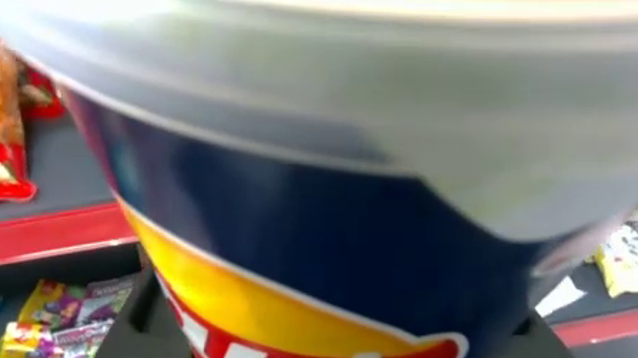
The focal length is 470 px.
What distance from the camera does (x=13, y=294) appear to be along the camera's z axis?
0.817 metres

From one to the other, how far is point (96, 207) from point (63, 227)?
0.037 m

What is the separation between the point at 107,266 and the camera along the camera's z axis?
0.851 m

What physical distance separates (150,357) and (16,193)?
43.6 centimetres

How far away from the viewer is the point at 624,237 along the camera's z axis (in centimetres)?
84.8

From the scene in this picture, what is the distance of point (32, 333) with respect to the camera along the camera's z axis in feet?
2.401

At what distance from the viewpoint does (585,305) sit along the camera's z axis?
775 mm

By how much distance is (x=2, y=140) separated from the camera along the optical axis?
16.80 inches

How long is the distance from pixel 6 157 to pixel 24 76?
0.137 m

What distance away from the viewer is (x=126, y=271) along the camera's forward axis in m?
0.864

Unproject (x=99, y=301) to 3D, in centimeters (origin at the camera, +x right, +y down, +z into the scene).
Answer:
(-40.1, 22.4, 79.7)

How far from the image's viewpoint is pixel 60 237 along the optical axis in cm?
40.6

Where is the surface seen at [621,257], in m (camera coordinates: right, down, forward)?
(0.513, 0.136, 0.824)

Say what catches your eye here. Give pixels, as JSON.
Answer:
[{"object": "grey lid", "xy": [393, 90]}]
